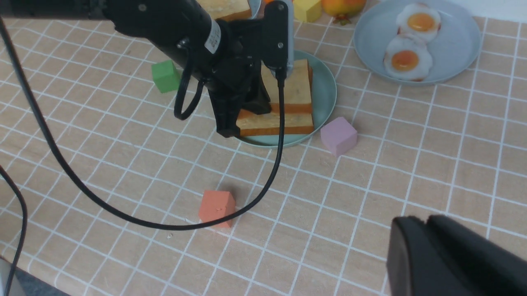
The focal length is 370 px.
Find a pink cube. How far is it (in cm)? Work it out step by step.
Position in the image: (337, 132)
Opposite edges: (330, 122), (348, 150)
Apparent size = sqrt((348 - 330)^2 + (150 - 122)^2) = 33 px
Real size: about 4.6 cm
Depth = focal length * real size / apparent size = 370 * 4.6 / 33 = 51.6 cm
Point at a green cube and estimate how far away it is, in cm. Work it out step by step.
Position in the image: (165, 74)
Opposite edges: (162, 62), (170, 91)
Apparent size = sqrt((170 - 162)^2 + (91 - 62)^2) = 30 px
Real size: about 4.7 cm
Depth = focal length * real size / apparent size = 370 * 4.7 / 30 = 58.0 cm
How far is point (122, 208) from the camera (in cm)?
52.5
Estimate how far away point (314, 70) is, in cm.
58.5
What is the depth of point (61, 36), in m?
0.731
